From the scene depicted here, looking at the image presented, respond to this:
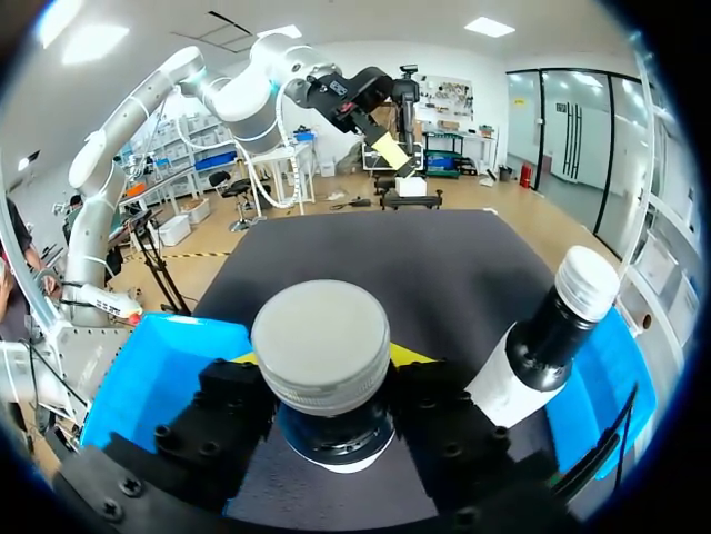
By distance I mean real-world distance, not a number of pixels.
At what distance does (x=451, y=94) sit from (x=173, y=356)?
4778mm

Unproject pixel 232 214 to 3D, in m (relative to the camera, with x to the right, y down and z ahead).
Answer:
(-1.396, -0.588, 2.732)

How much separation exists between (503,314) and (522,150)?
4.730 metres

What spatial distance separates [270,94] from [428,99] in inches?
166.44

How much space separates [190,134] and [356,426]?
4.832 m

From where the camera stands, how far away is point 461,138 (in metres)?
3.323

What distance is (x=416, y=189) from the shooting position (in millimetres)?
2295

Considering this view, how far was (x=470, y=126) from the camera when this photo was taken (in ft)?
11.190

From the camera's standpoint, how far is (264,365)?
6.2cm

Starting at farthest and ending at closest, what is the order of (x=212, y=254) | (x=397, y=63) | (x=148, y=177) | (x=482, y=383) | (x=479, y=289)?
(x=397, y=63)
(x=148, y=177)
(x=212, y=254)
(x=479, y=289)
(x=482, y=383)

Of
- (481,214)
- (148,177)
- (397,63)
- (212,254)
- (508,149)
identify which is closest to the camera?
(481,214)

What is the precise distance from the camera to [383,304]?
33.4 cm

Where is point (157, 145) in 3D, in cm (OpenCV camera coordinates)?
(-372.0, -231.5, 319.0)

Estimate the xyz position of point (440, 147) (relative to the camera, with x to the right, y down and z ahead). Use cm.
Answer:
(170.7, -196.5, 350.4)

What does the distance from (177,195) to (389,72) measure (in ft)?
15.053

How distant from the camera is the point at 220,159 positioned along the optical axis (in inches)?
136.26

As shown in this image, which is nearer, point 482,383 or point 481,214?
point 482,383

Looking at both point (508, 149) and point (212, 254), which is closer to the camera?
point (212, 254)

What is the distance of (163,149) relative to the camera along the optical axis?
3302mm

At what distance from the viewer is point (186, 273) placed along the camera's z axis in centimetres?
175.5

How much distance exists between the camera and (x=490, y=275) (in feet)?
1.176

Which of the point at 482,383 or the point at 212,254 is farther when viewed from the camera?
the point at 212,254

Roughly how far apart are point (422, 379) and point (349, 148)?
4.195 m
